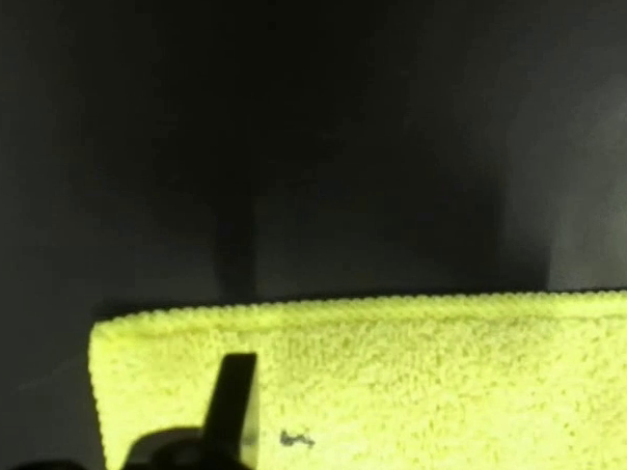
From where the picture was taken, pixel x=407, y=128 is about 16.5 cm away.
The camera depth at pixel x=443, y=1 is 15.7 cm.
The picture puts pixel x=552, y=35 at a depth of 16.1 cm.
In this image, the depth of pixel x=142, y=229 is roughly 16.7 cm.
As the crow flies, pixel x=142, y=229 to pixel x=552, y=35 is 9.6 cm.
Pixel x=366, y=215 has a depth from the camera of 17.0 cm.
